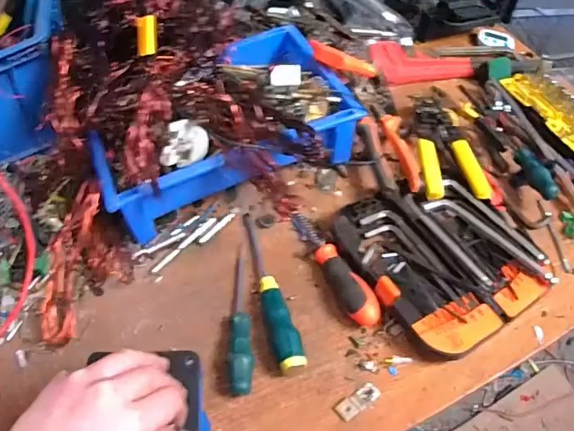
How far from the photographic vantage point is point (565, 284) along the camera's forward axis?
1.770 feet

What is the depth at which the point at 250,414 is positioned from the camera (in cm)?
45.5

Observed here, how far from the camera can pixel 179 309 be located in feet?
1.76

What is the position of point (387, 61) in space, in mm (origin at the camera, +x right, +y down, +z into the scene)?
(148, -244, 757)

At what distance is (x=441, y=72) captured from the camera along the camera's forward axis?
0.77 meters

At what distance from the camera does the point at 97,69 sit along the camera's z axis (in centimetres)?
57.0

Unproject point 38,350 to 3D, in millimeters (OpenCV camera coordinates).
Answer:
(-279, 133, 491)

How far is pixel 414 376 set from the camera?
47.6cm

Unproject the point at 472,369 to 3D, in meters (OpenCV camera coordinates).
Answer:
(0.192, 0.159, 0.482)

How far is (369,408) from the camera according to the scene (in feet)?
1.49

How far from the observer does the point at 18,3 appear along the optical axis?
75.8 cm

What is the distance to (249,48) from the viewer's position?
25.57 inches
